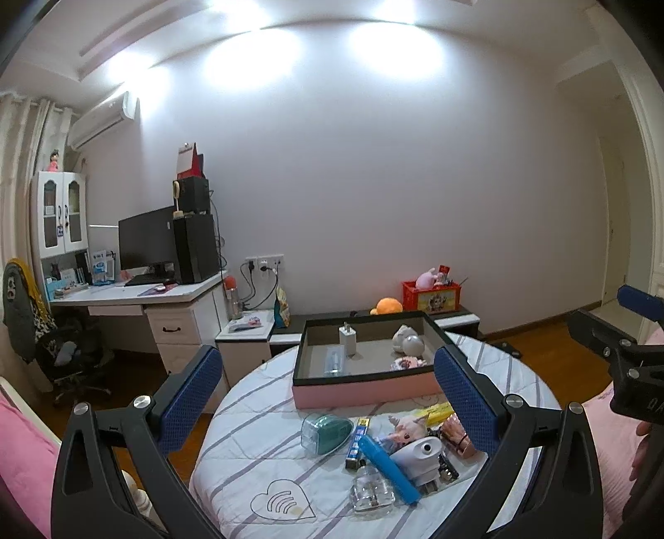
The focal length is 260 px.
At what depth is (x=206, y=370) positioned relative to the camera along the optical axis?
0.294 ft

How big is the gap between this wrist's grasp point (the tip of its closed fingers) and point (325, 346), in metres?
0.428

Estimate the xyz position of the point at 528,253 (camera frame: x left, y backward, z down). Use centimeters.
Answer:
(-156.3, -151.8, -14.5)

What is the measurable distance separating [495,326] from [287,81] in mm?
2287

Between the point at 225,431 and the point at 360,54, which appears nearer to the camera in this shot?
the point at 225,431

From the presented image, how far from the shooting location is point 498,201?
1.447 meters

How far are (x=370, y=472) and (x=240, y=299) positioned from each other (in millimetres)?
1464

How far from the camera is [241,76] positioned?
127.8 centimetres

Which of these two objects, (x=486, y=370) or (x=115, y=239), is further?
(x=115, y=239)

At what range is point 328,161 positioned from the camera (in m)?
1.407

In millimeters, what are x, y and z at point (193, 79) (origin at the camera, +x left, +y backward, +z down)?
(960, -1266, -1404)

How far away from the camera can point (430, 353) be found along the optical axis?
1.524 feet

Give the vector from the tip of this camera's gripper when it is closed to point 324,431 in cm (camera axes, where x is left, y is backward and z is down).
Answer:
(0.2, -12.6, 15.0)

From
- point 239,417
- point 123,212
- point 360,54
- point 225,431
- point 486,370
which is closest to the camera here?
point 225,431

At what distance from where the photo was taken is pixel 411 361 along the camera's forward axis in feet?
1.310

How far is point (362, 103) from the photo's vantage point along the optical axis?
1331mm

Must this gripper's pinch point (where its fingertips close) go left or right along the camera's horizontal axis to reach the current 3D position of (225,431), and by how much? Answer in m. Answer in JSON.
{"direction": "left", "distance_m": 0.143}

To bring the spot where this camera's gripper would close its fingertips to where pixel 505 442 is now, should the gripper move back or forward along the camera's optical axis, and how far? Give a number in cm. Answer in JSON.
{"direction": "back", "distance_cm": 8.7}

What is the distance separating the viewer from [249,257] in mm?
1517

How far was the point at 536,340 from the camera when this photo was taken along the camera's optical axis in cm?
146.5

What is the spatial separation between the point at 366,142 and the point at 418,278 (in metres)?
0.905

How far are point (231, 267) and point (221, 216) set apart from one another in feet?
1.071

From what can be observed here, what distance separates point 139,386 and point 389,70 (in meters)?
2.789

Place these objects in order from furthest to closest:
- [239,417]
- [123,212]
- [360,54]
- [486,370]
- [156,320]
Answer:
1. [123,212]
2. [360,54]
3. [156,320]
4. [486,370]
5. [239,417]

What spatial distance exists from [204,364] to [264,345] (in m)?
1.201

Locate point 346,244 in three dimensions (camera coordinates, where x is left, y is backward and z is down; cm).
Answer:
(-12.3, -150.3, -16.5)
